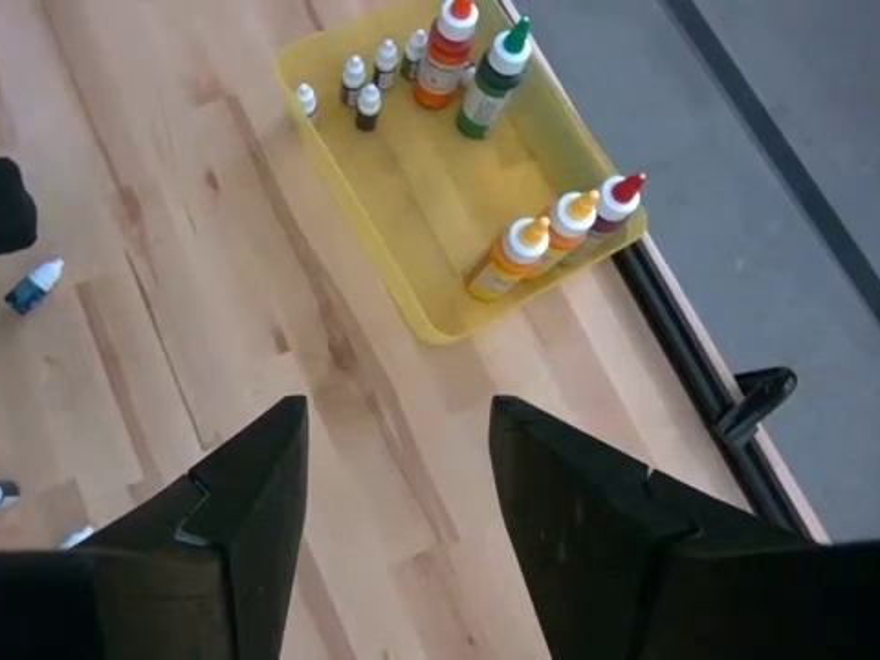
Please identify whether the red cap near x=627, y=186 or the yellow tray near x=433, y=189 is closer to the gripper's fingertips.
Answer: red cap
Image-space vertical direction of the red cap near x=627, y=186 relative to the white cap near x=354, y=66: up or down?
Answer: down
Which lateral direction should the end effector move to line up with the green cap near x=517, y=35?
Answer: right
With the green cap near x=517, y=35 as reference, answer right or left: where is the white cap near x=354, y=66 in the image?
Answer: left
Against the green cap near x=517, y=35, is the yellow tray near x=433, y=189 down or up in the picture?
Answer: down
